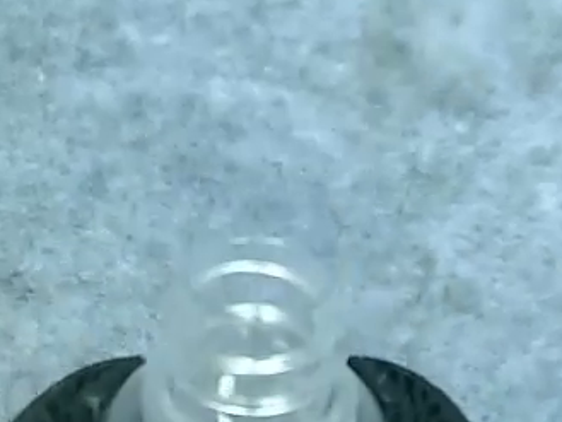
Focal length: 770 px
Find the distance between the surface at column 383, row 17 and the surface at column 537, row 200.
[a] 2 centimeters [b] 4 centimeters [c] 8 centimeters [d] 1 centimeter
b
Estimate depth: the surface at column 84, row 86.
[a] 7 centimeters [b] 12 centimeters
b
The surface at column 374, row 149 is how far from the camera?
[a] 4 centimeters [b] 24 centimeters [c] 7 centimeters [d] 13 centimeters
d
What distance is the surface at column 24, row 55 from the camera at?
[a] 12 centimeters [b] 22 centimeters
a
Estimate how far from the lens the surface at column 357, row 28 is.
[a] 12 centimeters [b] 22 centimeters
a
I'd like to know the distance between the surface at column 465, row 197 and the surface at column 84, row 86.
[a] 6 centimeters [b] 4 centimeters [c] 12 centimeters [d] 21 centimeters
a
what depth is the surface at column 537, row 200 at
[a] 2 centimeters [b] 4 centimeters [c] 7 centimeters [d] 13 centimeters
d
